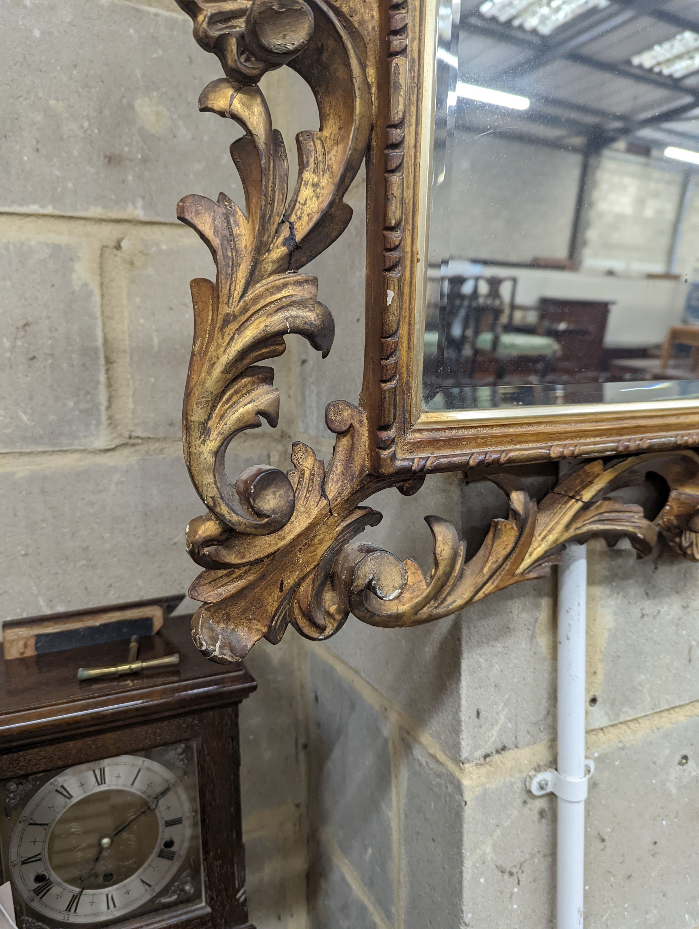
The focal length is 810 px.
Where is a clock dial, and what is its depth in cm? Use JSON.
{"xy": [100, 839], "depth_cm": 71.2}
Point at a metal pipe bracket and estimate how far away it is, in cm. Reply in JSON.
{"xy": [561, 783], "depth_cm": 69.1}
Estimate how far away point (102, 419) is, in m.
0.823
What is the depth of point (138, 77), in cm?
78.6
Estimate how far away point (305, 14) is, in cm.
47.0
